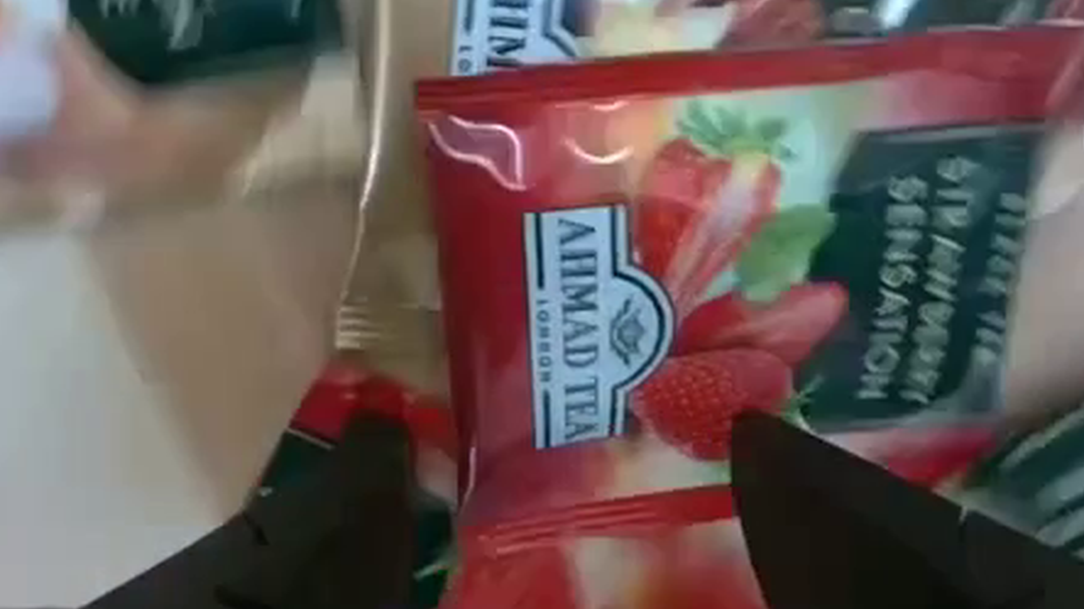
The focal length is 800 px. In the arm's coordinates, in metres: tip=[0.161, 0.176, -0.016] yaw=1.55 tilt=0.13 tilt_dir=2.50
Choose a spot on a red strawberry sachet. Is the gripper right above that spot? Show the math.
Red strawberry sachet: pixel (693, 302)
Going straight down, the gripper lands at: (576, 440)
Error right in the image ≈ 0.013 m
Error up in the image ≈ 0.021 m
Image right, in the arm's axes = (cos(yaw), sin(yaw)) = (cos(1.55), sin(1.55)) = (0.021, 1.000)
Image up, in the arm's axes = (-sin(yaw), cos(yaw)) = (-1.000, 0.021)
Move = error right × image right + error up × image up = 0.013 × (0.021, 1.000) + 0.021 × (-1.000, 0.021) = (-0.021, 0.013) m
Target = tip + move = (0.161, 0.176) + (-0.021, 0.013) = (0.140, 0.189) m
Distance to move = √((-0.021)² + 0.013²) = 0.025 m
Lined up (within 0.02 m)? 0.025 ≥ 0.02, so no
